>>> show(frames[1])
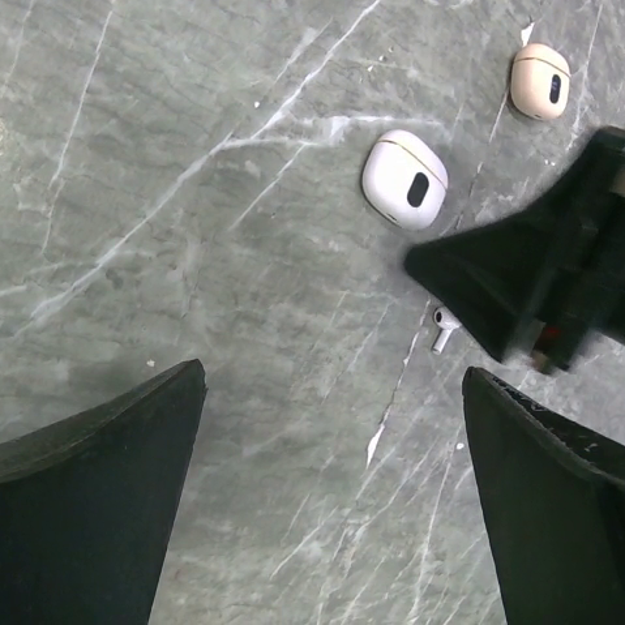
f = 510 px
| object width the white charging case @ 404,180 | 5 cm. |
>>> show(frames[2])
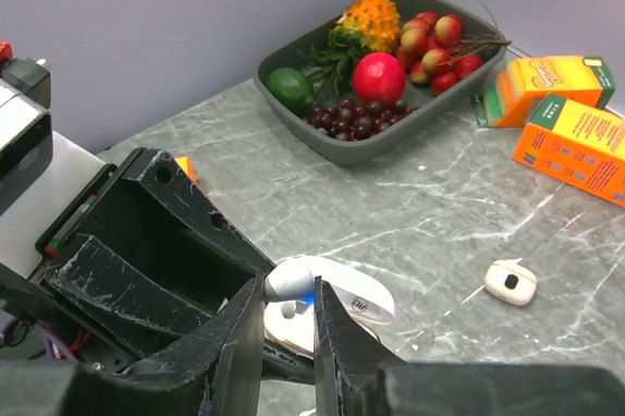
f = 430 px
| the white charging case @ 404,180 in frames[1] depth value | 27 cm. |
